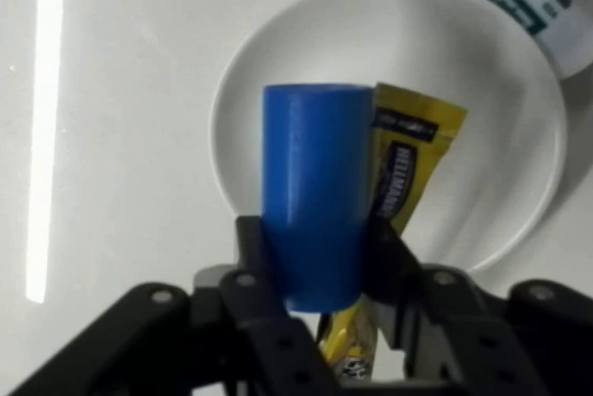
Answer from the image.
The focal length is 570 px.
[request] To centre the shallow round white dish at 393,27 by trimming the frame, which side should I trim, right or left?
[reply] left
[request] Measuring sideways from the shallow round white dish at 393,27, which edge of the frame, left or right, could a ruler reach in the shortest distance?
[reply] right
